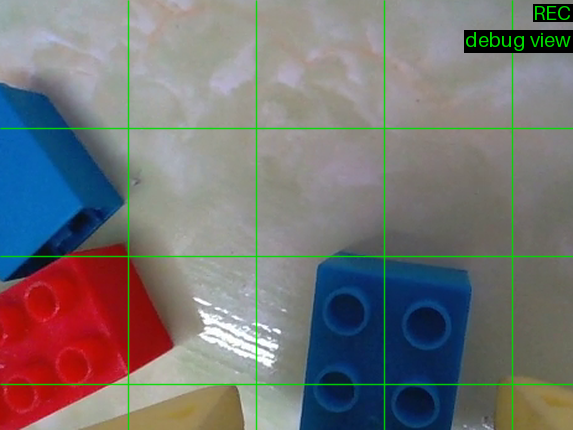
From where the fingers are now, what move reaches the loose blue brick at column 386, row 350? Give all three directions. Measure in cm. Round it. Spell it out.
Right: zero centimetres; up: one centimetre; forward: one centimetre.
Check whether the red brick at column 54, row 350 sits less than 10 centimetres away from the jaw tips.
Yes.
